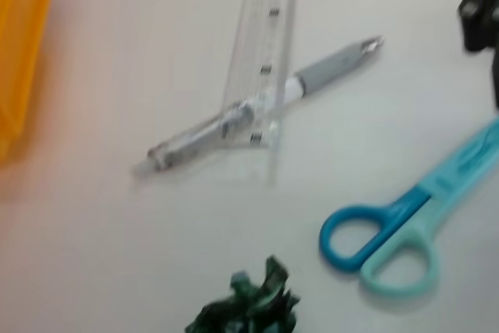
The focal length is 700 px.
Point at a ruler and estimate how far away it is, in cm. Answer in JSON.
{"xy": [258, 71], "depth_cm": 35.0}
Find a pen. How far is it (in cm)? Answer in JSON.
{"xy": [207, 135], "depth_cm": 32.7}
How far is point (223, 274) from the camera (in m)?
0.30
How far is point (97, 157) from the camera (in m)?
0.33
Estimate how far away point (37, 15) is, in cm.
34.2
